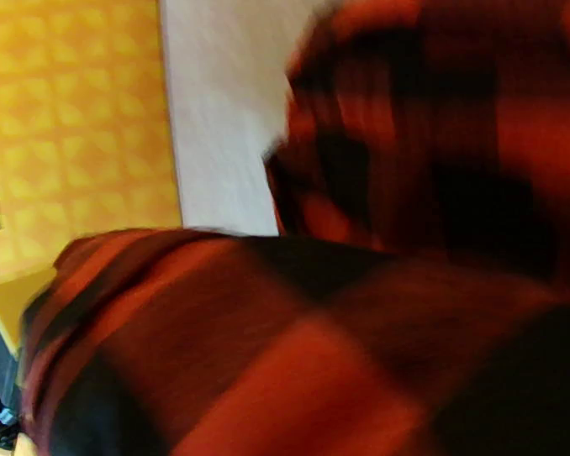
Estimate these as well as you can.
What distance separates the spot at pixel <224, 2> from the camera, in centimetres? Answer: 36.6 cm.
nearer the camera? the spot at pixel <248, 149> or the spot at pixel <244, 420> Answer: The spot at pixel <244, 420>.
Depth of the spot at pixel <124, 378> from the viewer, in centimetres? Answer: 12.0 cm.
